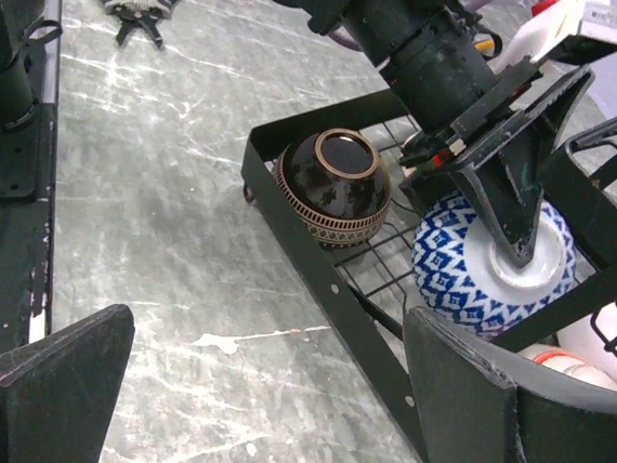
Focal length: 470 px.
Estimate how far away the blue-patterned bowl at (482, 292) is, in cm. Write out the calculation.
True size ~ 10.5 cm
Edges: (413, 261), (572, 273)
Size in pixels = sqrt((572 - 413)**2 + (273 - 261)**2) = 159 px
Depth = focal length * true size / size in pixels = 470 * 10.5 / 159 = 31.0 cm
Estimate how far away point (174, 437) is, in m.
0.329
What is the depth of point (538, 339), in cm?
22.0
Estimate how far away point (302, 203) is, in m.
0.383
